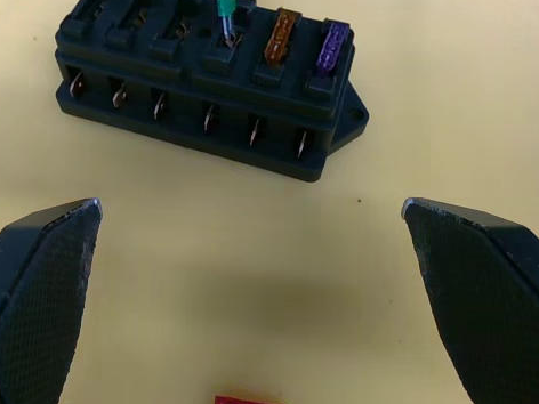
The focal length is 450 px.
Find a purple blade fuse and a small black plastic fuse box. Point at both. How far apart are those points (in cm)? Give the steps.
Purple blade fuse: pixel (339, 30), depth ≈ 13.1 cm
Small black plastic fuse box: pixel (149, 65), depth ≈ 13.6 cm
Difference across the image ≈ 5.7 cm
Depth difference = 13.6 - 13.1 = 0.5 cm
Total distance = √(difference across the image² + depth difference²) = √(5.7² + 0.5²) = 5.7 cm
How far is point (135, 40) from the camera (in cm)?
13.9
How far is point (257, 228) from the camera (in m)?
0.14
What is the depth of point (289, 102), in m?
0.13
